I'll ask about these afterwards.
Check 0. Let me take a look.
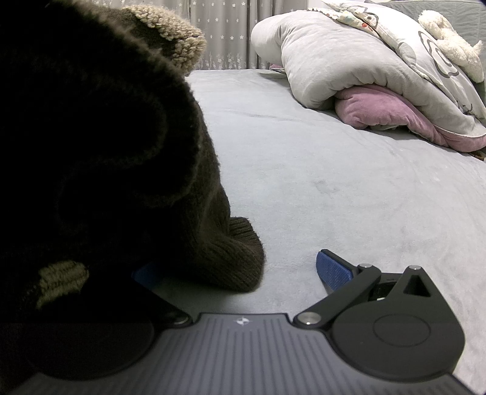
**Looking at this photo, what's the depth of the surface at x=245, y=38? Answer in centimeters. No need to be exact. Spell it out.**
One hundred seventy-six centimetres.

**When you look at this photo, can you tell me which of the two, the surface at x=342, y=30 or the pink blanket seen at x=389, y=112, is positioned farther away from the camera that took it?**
The surface at x=342, y=30.

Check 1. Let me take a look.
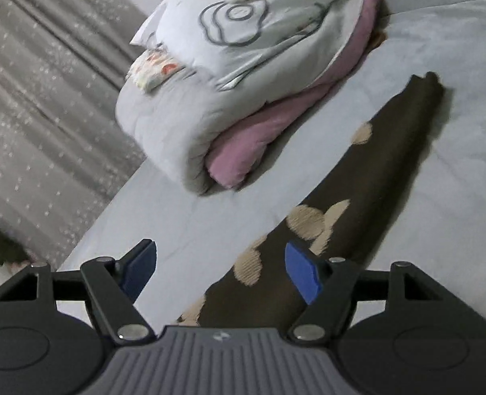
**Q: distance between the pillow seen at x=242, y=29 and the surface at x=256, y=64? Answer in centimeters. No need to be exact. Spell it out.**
Seven centimetres.

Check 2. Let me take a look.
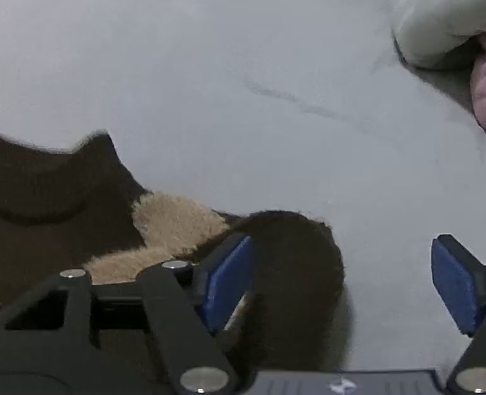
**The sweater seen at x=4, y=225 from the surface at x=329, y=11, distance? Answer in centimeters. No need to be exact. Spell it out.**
Forty-seven centimetres.

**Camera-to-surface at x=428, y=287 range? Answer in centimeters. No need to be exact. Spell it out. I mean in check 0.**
Six centimetres.

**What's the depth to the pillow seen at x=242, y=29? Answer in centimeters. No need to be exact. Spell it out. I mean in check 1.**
Forty-eight centimetres.

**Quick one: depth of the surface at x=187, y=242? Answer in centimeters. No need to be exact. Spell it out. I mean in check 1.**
Fifty-eight centimetres.

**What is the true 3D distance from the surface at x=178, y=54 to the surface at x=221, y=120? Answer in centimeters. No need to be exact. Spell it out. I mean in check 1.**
Nineteen centimetres.

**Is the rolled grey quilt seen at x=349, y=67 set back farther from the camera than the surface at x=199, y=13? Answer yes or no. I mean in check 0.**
No.

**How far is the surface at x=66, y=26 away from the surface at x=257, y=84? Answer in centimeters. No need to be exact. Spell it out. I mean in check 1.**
Two hundred twenty-six centimetres.

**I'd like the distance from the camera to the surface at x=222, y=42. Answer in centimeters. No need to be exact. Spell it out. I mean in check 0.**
One hundred seventy-seven centimetres.

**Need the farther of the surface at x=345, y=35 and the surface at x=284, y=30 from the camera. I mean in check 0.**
The surface at x=284, y=30.

